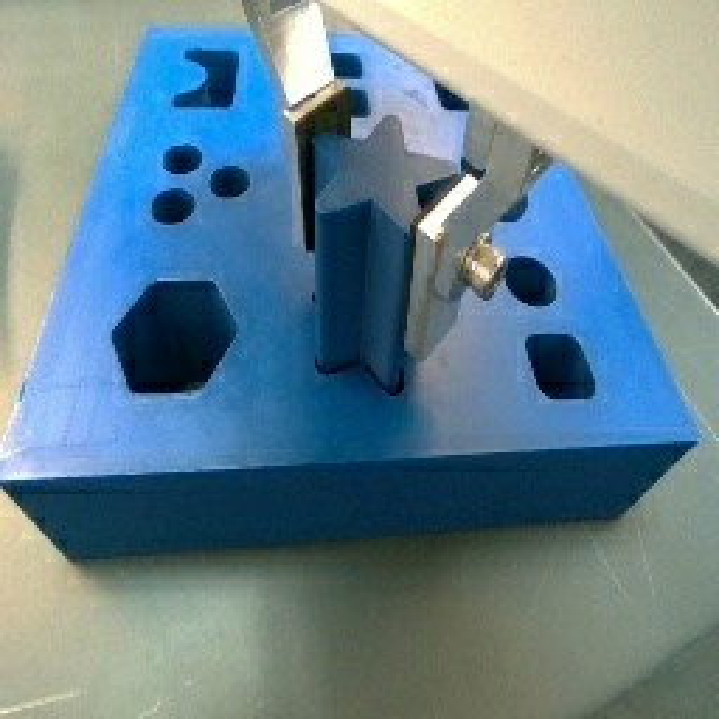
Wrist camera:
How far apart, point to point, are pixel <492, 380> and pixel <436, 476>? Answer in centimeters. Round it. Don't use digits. Three centimetres
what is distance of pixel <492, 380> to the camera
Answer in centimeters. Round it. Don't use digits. Fifteen centimetres
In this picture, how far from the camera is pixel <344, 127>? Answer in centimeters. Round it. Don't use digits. Fourteen centimetres
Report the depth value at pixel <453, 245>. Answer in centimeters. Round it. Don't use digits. Eleven centimetres
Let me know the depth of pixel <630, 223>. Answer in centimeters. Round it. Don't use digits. Twenty-nine centimetres
